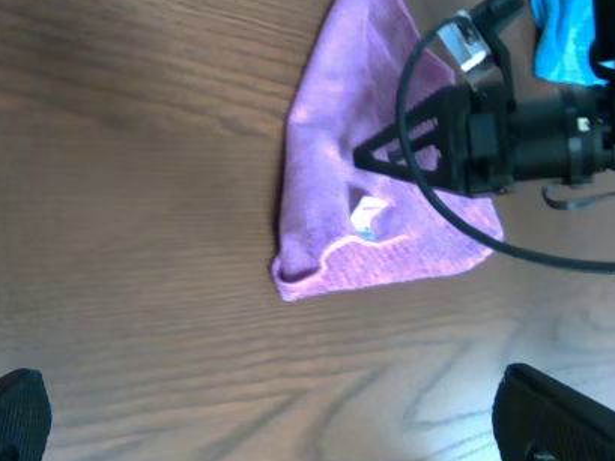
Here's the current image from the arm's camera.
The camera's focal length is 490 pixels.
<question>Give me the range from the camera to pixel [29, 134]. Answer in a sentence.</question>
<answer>Pixel [29, 134] is at a depth of 25.1 centimetres.</answer>
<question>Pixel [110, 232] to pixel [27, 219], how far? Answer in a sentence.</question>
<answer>Measured point to point, pixel [110, 232] and pixel [27, 219] are 4.4 centimetres apart.</answer>
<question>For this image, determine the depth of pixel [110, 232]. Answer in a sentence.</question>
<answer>The estimated depth of pixel [110, 232] from the camera is 27.2 centimetres.</answer>
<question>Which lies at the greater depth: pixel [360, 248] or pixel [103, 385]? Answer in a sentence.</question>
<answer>Looking at pixel [360, 248] and pixel [103, 385], the one further back is pixel [360, 248].</answer>
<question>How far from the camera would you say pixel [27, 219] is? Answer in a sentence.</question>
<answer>Pixel [27, 219] lies at roughly 24.6 centimetres from the camera.</answer>
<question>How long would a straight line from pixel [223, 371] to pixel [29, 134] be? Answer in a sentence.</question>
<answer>The direct distance between pixel [223, 371] and pixel [29, 134] works out to 18.0 centimetres.</answer>
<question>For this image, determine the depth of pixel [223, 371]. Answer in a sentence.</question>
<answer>The z-distance from the camera to pixel [223, 371] is 30.4 centimetres.</answer>
